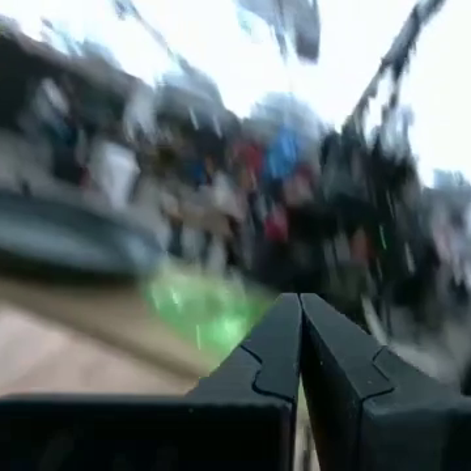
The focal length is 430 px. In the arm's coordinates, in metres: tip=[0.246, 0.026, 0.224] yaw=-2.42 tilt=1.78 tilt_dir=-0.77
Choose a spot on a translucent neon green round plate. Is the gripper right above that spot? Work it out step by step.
Translucent neon green round plate: pixel (211, 308)
Where the gripper would land: below the image
Gap right in the image ~ -0.031 m
Gap up in the image ~ 0.245 m
Image right, in the arm's axes = (cos(yaw), sin(yaw)) = (cos(-2.42), sin(-2.42)) = (-0.751, -0.661)
Image up, in the arm's axes = (-sin(yaw), cos(yaw)) = (0.661, -0.751)
Move = gap right * image right + gap up * image up = -0.031 * (-0.751, -0.661) + 0.245 * (0.661, -0.751) = (0.185, -0.164) m
Target = tip + move = (0.246, 0.026) + (0.185, -0.164) = (0.431, -0.138) m
Length of the move = sqrt(0.185**2 + (-0.164)**2) = 0.247 m
Lined up (within 0.02 m)? 0.247 >= 0.02, so no
